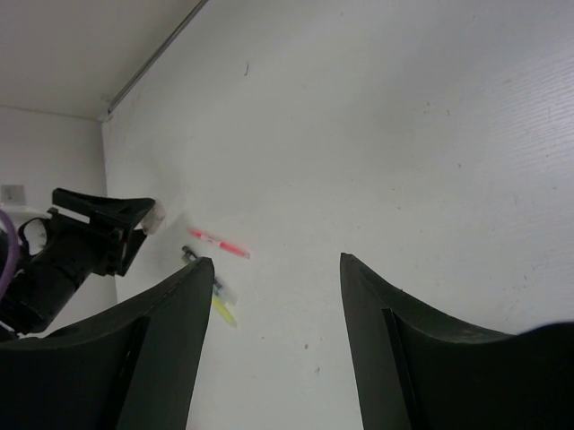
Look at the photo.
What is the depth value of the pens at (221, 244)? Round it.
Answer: It's 19 in away.
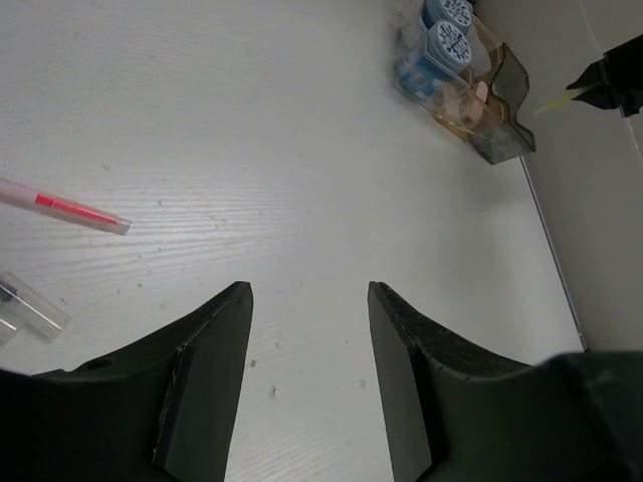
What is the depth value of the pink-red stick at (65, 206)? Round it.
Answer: It's 9 in away.
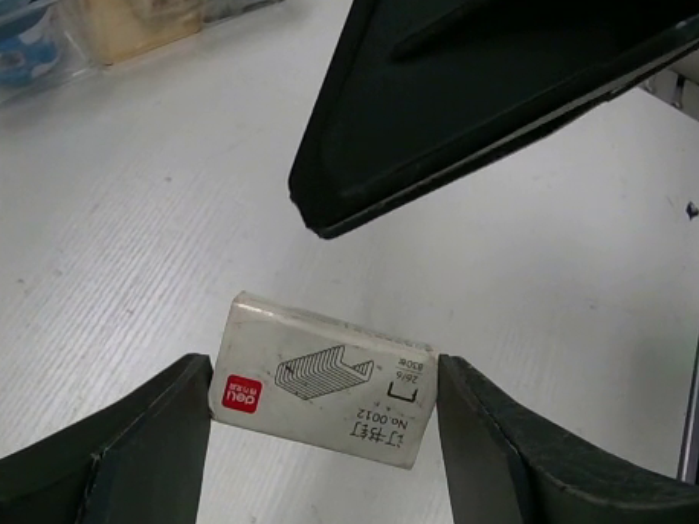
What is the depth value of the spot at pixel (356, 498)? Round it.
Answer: It's 13 in away.
